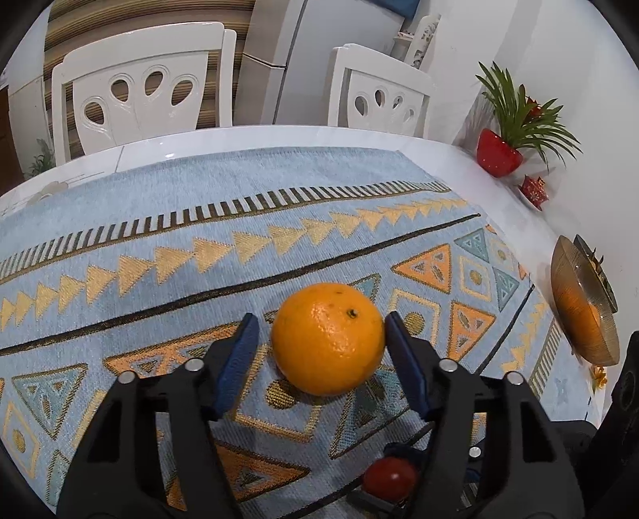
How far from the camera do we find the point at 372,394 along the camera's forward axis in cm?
12.4

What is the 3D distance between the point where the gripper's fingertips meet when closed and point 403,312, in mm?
68

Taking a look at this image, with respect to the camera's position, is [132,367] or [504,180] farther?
[504,180]

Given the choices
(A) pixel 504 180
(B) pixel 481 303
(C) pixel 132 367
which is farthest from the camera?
(A) pixel 504 180

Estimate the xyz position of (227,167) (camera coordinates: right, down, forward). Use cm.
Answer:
(-9.4, -9.0, 22.7)

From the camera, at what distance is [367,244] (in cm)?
19.2

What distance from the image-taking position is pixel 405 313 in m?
0.16

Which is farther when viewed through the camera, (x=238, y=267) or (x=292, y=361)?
(x=238, y=267)

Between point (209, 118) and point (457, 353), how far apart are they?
64.92 inches

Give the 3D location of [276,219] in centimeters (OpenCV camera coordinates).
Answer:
(-3.3, -2.7, 18.4)

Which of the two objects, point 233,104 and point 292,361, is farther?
point 233,104

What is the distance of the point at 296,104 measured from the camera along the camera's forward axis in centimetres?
87.3

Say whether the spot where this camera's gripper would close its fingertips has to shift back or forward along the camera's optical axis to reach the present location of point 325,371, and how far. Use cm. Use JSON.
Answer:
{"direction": "back", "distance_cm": 3.8}

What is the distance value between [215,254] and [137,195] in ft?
0.37

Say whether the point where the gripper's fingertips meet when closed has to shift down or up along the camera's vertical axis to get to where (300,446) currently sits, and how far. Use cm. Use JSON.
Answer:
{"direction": "down", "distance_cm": 6.0}

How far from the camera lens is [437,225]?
240mm

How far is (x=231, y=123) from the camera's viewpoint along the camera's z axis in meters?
0.41

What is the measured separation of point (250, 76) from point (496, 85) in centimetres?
101.9

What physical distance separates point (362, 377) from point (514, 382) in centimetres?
6.5

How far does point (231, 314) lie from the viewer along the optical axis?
0.418 ft

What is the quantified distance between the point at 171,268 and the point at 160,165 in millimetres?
151

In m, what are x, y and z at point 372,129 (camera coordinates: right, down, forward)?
(0.129, -0.308, 0.535)

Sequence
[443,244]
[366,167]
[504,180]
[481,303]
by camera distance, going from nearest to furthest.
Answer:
[481,303]
[443,244]
[366,167]
[504,180]

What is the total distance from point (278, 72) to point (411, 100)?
52.4 cm

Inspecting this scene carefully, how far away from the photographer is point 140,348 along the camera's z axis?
0.323 ft

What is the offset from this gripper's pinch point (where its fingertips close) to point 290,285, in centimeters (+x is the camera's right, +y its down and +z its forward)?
(-1.8, -1.7, 2.1)

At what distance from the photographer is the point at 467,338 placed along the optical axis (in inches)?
6.44
